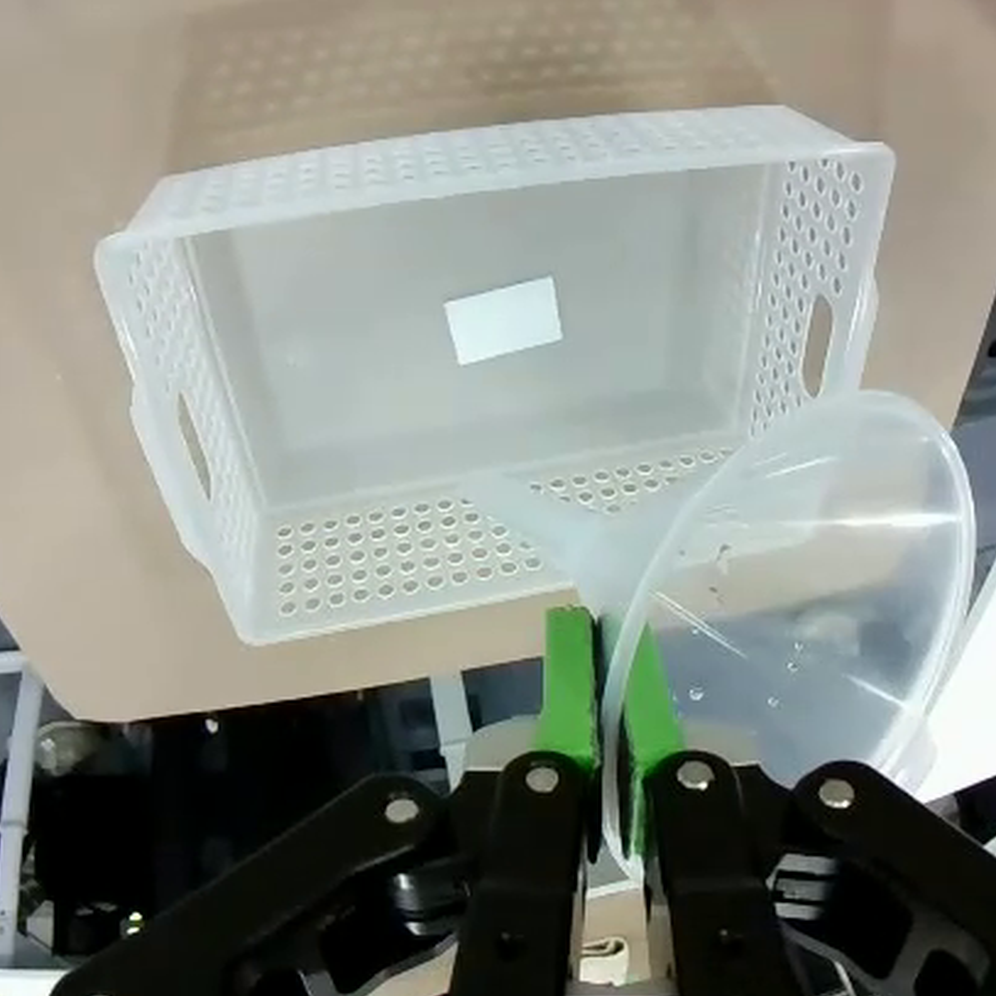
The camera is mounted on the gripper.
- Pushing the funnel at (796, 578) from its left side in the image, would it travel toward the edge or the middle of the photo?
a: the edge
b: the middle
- a
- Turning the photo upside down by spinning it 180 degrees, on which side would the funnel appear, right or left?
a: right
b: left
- b
